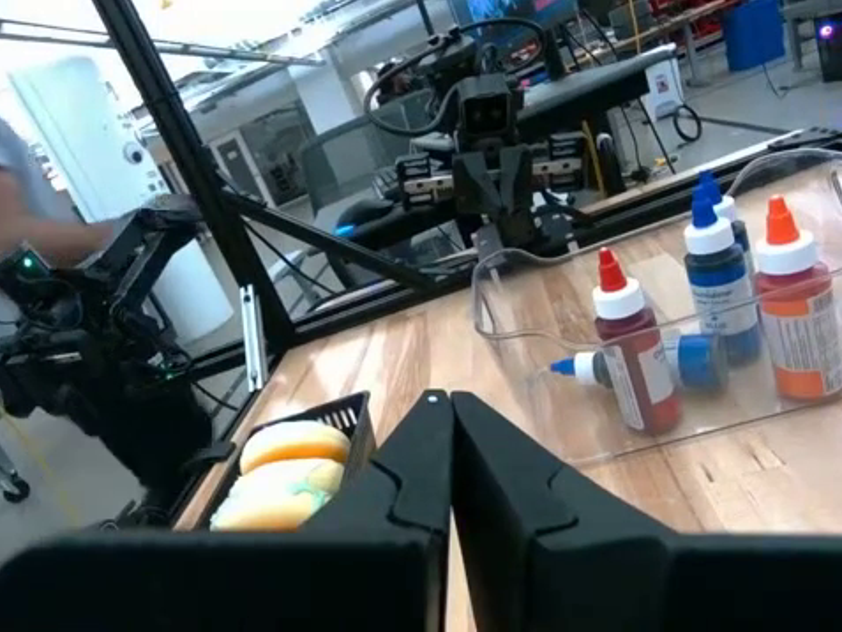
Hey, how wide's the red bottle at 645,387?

The real-world width of the red bottle at 645,387 is close to 3.4 centimetres.

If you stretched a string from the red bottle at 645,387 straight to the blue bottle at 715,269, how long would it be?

Between the red bottle at 645,387 and the blue bottle at 715,269, the distance is 9.4 centimetres.

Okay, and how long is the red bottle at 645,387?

From one end to the other, the red bottle at 645,387 is roughly 12.3 centimetres.

